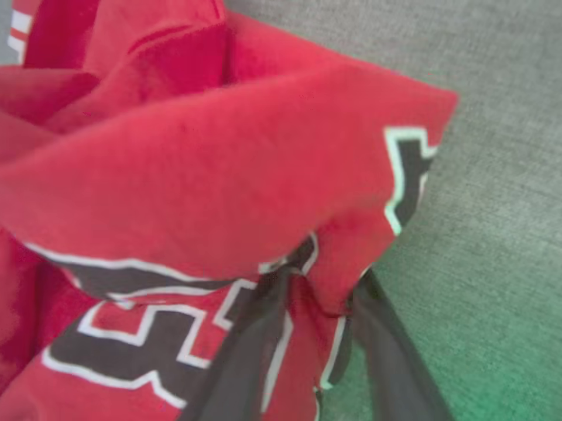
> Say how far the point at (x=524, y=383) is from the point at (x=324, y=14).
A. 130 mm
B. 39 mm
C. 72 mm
A. 130 mm
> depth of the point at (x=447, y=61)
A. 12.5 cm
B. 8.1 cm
B. 8.1 cm
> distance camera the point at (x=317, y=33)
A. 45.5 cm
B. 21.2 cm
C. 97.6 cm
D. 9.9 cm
D. 9.9 cm
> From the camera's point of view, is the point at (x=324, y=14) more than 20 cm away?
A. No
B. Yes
A. No
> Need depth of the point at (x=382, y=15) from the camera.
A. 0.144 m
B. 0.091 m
B. 0.091 m
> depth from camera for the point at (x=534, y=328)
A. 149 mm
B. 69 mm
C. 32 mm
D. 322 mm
B. 69 mm
